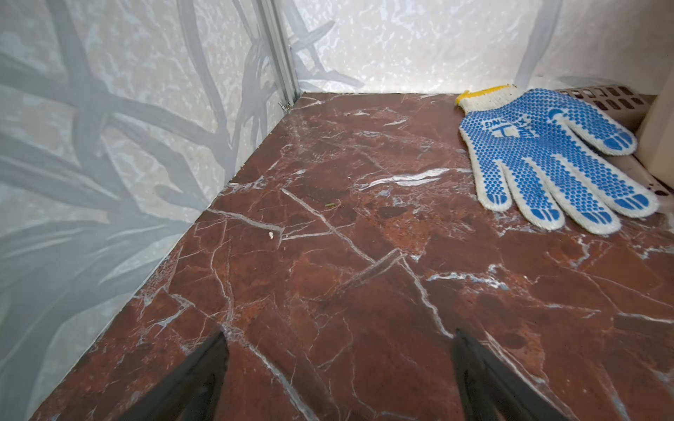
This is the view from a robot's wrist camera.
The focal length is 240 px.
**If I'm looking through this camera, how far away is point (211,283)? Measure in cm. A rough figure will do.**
The depth is 21cm.

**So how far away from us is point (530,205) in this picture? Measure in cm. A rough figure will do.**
Around 21cm.

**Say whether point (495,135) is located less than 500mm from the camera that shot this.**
Yes

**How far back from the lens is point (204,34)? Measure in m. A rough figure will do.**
Depth: 0.31m.

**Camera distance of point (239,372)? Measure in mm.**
Looks like 163mm.

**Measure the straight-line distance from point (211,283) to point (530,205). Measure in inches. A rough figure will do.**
I'd say 11in.

